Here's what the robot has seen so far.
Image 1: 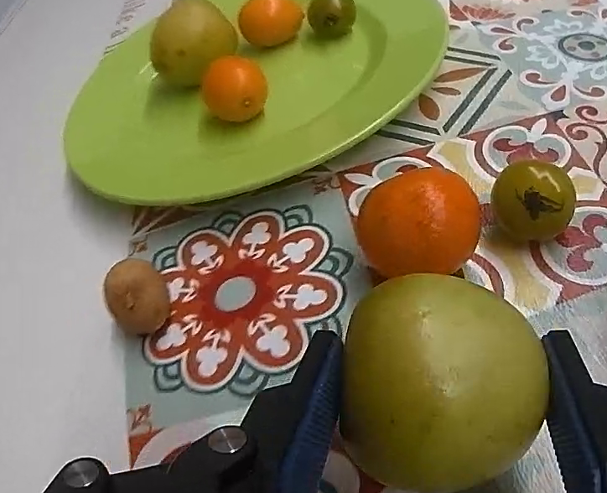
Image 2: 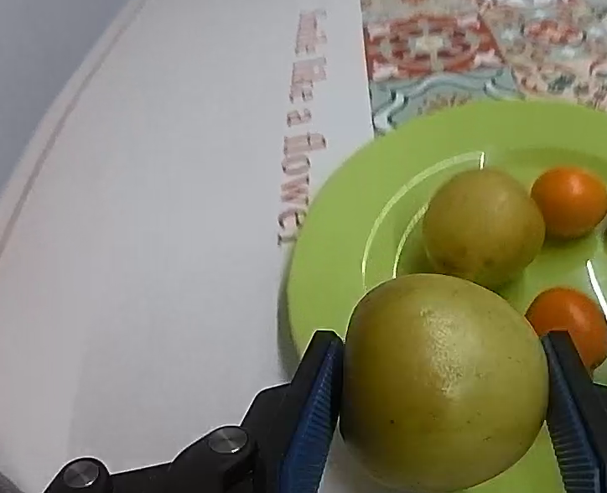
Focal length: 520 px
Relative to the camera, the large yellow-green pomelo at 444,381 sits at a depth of 0.087 m.
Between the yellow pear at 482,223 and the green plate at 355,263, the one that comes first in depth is the yellow pear.
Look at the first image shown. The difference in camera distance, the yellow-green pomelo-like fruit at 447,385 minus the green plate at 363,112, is -0.125 m.
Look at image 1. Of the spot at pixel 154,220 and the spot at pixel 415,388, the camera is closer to the spot at pixel 415,388.
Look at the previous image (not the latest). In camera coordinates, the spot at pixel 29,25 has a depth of 0.509 m.
